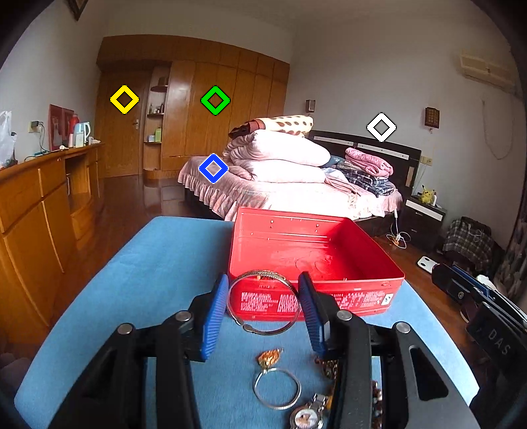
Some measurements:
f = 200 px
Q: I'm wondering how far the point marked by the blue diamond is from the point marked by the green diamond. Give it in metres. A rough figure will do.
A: 2.2 metres
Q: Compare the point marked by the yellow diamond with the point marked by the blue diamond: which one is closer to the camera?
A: the point marked by the blue diamond
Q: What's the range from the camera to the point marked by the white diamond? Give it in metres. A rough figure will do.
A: 2.2 metres
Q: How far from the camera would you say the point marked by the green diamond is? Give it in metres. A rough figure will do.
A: 3.1 metres
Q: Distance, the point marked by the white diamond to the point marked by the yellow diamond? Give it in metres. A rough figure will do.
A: 4.1 metres
